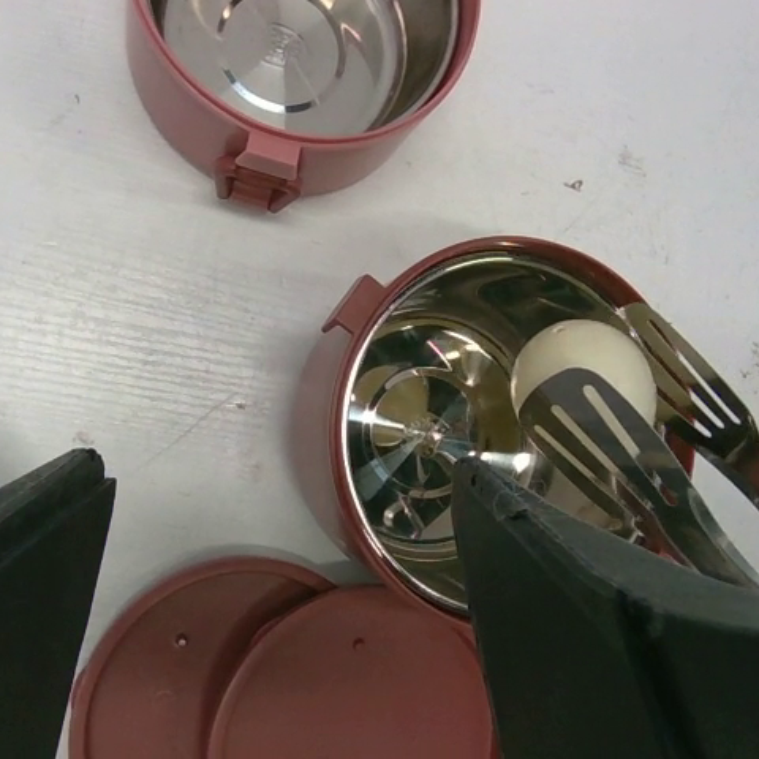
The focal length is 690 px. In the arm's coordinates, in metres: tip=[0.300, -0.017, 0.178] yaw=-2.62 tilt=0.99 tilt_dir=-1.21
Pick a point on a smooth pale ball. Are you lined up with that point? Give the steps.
Smooth pale ball: at (585, 343)
Where the gripper would land if lowered vertically: (202, 455)
Gap right in the image ~ 0.119 m
Gap up in the image ~ 0.040 m
Image right, in the arm's axes = (cos(yaw), sin(yaw)) = (cos(-2.62), sin(-2.62)) = (-0.867, -0.498)
Image up, in the arm's axes = (-sin(yaw), cos(yaw)) = (0.498, -0.867)
Move = gap right * image right + gap up * image up = 0.119 * (-0.867, -0.498) + 0.040 * (0.498, -0.867) = (-0.083, -0.094) m
Target = tip + move = (0.300, -0.017) + (-0.083, -0.094) = (0.217, -0.111) m
Length of the move = sqrt((-0.083)**2 + (-0.094)**2) = 0.125 m
Lined up (within 0.02 m)? 0.125 >= 0.02, so no
